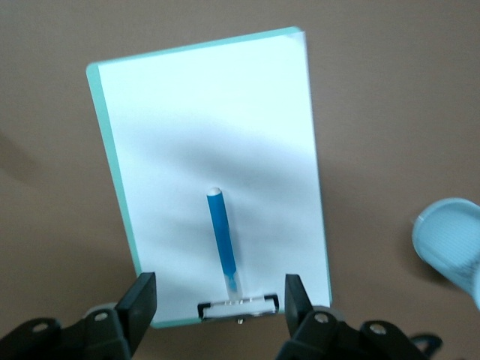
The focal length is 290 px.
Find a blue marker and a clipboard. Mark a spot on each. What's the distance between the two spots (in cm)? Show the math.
Blue marker: at (214, 195), depth ~ 30.8 cm
Clipboard: at (197, 118), depth ~ 30.4 cm
Offset across the image ~ 8.3 cm
Depth offset = 30.8 - 30.4 = 0.4 cm
Total distance = sqrt(offset across the image**2 + depth offset**2) = sqrt(8.3**2 + 0.4**2) = 8.3 cm
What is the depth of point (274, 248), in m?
0.33
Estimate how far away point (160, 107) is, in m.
0.30
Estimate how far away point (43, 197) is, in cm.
32.6
